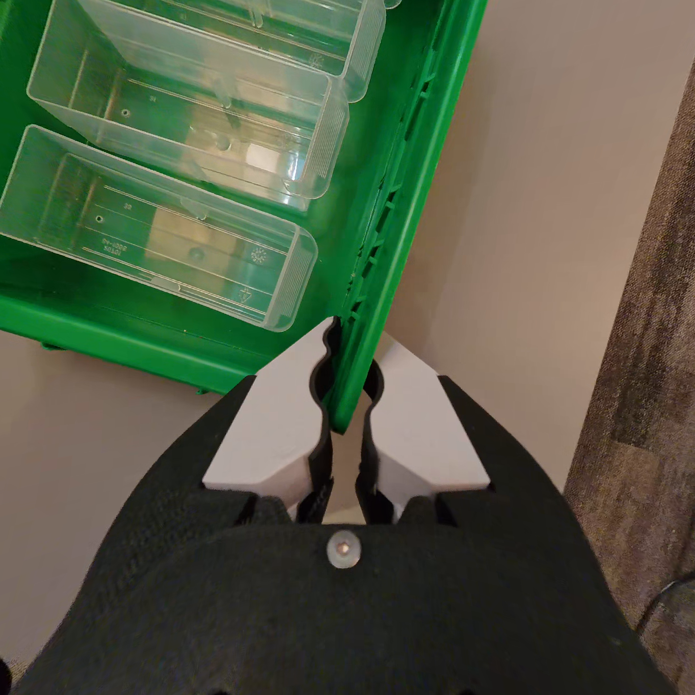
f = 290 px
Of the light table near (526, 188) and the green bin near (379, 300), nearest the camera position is the green bin.
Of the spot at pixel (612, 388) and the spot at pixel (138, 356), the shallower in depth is the spot at pixel (138, 356).
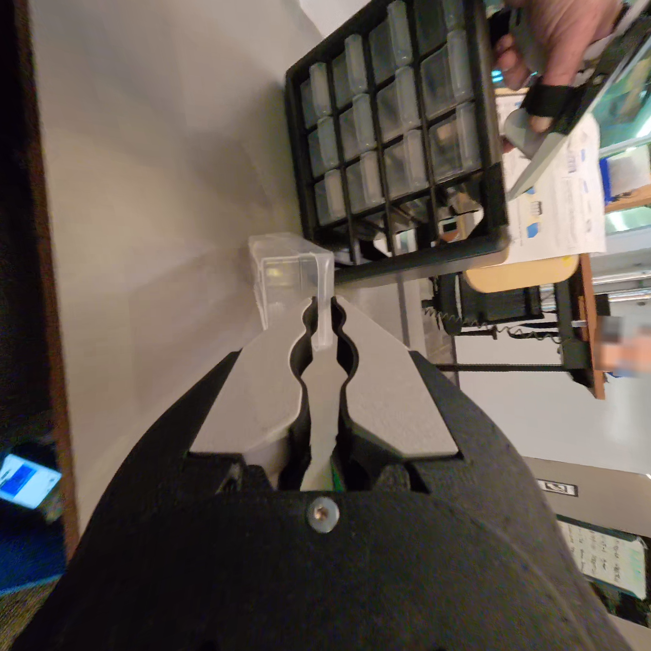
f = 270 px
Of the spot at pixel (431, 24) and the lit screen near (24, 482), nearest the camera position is the spot at pixel (431, 24).
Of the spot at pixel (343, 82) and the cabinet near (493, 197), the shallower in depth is the cabinet near (493, 197).
